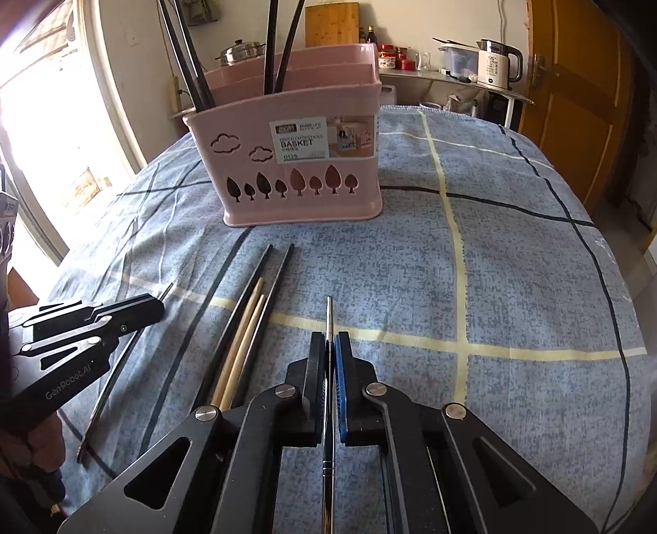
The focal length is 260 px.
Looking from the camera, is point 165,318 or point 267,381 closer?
point 267,381

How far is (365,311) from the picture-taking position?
14.7 cm

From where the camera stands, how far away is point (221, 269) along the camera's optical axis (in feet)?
0.60

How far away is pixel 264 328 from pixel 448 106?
142.8 centimetres

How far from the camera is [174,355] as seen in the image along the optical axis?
5.44 inches

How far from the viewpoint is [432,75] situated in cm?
84.9

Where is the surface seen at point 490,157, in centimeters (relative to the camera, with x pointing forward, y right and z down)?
(27.2, 22.0, -15.0)

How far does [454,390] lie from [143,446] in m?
0.19

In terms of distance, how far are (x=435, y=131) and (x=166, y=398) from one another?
17.71 inches

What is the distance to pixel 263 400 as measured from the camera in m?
0.07

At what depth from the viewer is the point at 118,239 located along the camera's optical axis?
0.783 feet

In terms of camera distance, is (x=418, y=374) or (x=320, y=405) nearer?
(x=320, y=405)

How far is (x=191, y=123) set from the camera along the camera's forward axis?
145mm

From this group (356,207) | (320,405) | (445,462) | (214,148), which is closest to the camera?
(445,462)

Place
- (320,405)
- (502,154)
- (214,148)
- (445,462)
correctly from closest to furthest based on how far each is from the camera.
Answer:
1. (445,462)
2. (320,405)
3. (214,148)
4. (502,154)

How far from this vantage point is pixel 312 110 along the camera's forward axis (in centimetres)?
14.2

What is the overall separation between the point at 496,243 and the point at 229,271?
20.7cm

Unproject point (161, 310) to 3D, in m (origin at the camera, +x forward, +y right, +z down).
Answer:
(0.153, -0.120, 0.030)

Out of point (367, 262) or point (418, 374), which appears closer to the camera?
point (418, 374)

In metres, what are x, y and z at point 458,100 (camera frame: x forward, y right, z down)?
(0.962, 0.654, -0.847)

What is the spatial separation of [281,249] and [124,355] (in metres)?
0.15

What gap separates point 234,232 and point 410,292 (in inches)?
6.01

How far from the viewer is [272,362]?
5.22 inches
